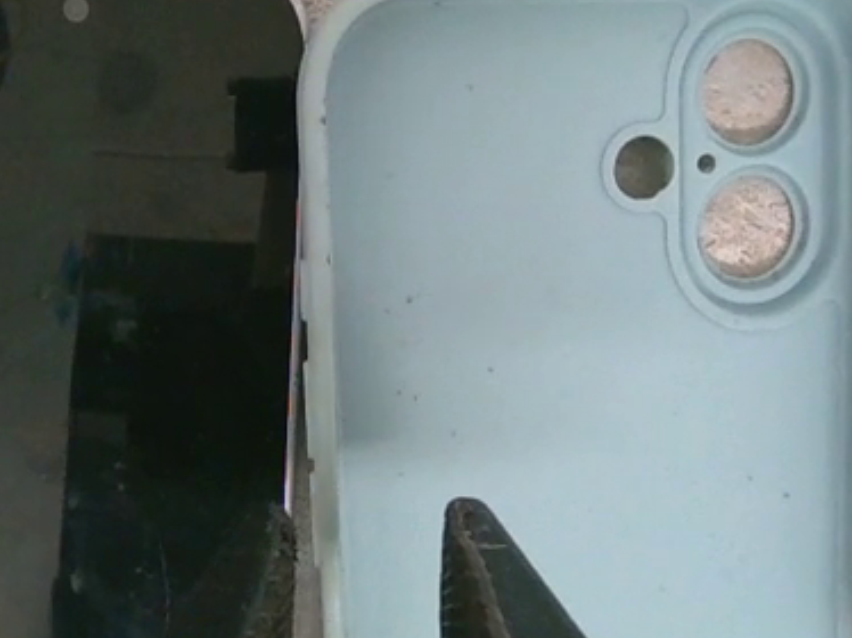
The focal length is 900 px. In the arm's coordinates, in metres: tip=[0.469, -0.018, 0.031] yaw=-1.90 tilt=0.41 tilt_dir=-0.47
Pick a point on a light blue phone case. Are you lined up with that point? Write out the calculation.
Light blue phone case: at (611, 377)
Going straight down, the gripper lands at: (358, 472)
Gap right in the image: about 0.034 m
Gap up in the image: about 0.012 m
Image right, in the arm's axes = (cos(yaw), sin(yaw)) = (cos(-1.90), sin(-1.90)) = (-0.323, -0.946)
Image up, in the arm's axes = (-sin(yaw), cos(yaw)) = (0.946, -0.323)
Move = gap right * image right + gap up * image up = 0.034 * (-0.323, -0.946) + 0.012 * (0.946, -0.323) = (0.000, -0.036) m
Goal = tip + move = (0.469, -0.018) + (0.000, -0.036) = (0.469, -0.054) m
Length of the move = sqrt(0.000^2 + (-0.036)^2) = 0.036 m
Lined up (within 0.02 m)? 0.036 >= 0.02, so no
